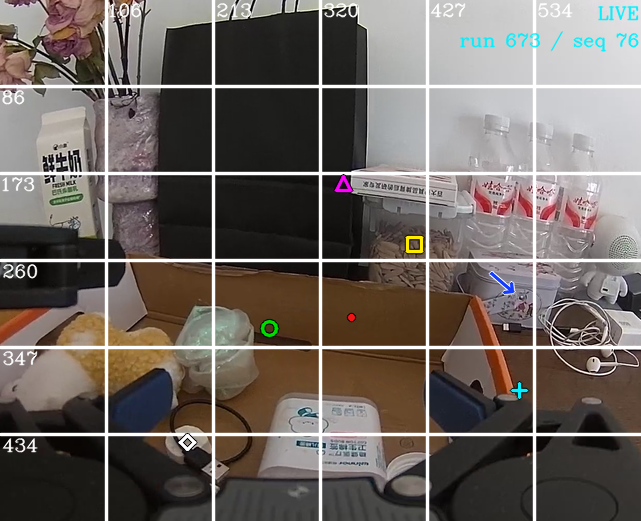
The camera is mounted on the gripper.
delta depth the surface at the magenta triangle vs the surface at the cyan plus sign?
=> 11.9 centimetres
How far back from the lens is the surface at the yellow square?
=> 41.1 centimetres
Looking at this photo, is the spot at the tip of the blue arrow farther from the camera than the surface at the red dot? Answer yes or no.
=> yes
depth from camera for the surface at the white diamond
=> 21.2 centimetres
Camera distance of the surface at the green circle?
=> 34.5 centimetres
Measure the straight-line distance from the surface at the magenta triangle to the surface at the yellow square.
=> 10.0 centimetres
